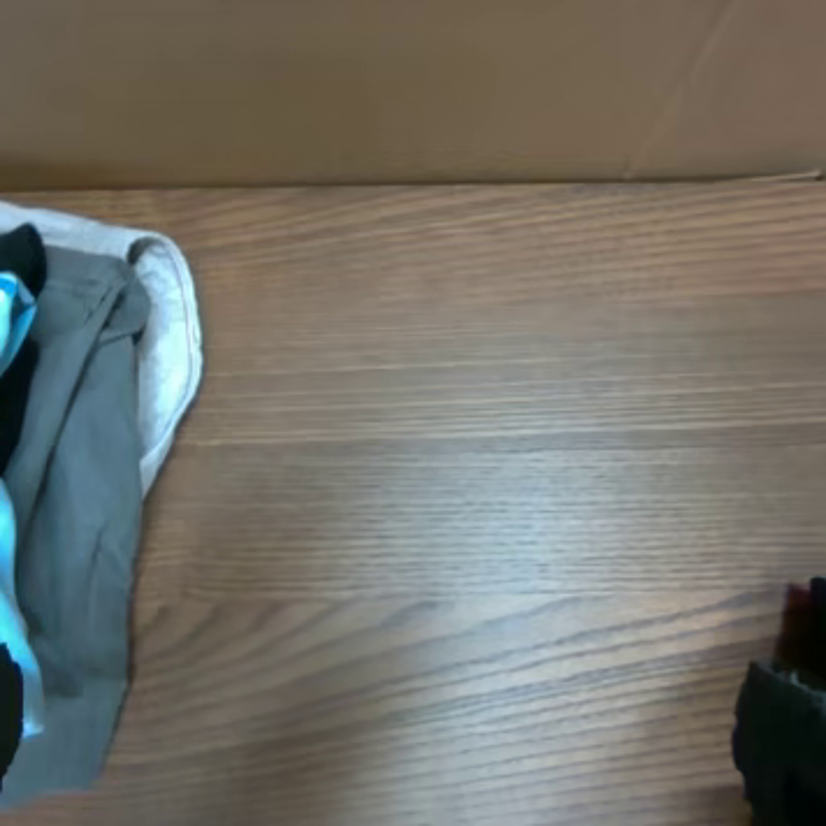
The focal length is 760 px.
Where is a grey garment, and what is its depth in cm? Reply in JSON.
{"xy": [73, 462], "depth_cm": 34.3}
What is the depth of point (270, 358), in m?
0.449
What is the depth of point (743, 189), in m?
0.480
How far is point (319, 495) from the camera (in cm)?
43.0
